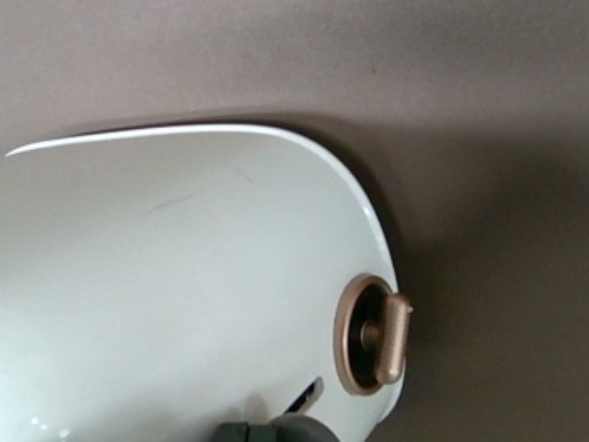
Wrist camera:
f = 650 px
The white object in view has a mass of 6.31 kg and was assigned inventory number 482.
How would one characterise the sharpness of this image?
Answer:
Somewhat soft and slightly grainy
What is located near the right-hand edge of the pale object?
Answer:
A copper-coloured round knob or dial
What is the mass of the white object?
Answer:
The mass of the white object is 6.31 kg.
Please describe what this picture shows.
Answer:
The picture shows a glossy white appliance-like object with a rounded corner and a copper-coloured round knob, set against a plain brownish surface, with part of a dark gripper visible at the bottom.
Between the bronze round dial located at (373, 338) and point (130, 368), how far is it? I need it in inches.
Answer:
3.7 inches
